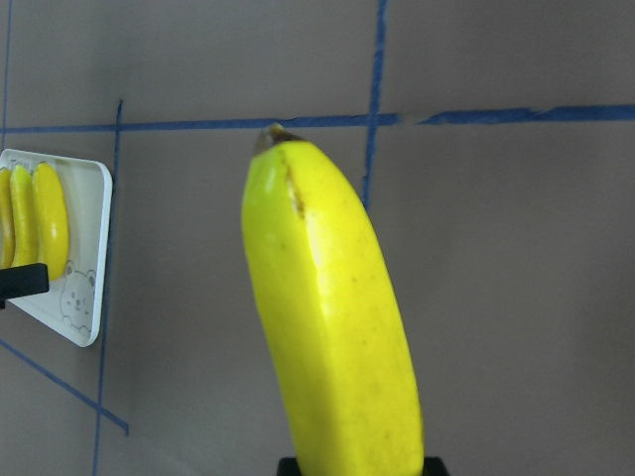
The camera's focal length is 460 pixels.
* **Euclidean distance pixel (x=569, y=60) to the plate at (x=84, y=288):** 66.4 centimetres
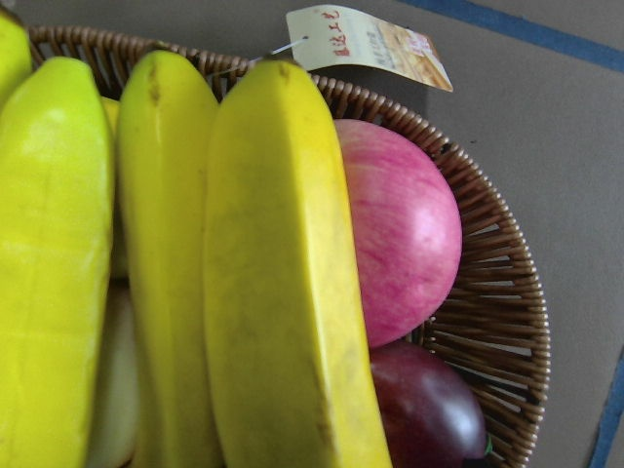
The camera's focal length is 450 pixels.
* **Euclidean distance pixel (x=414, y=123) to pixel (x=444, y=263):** 6.3 centimetres
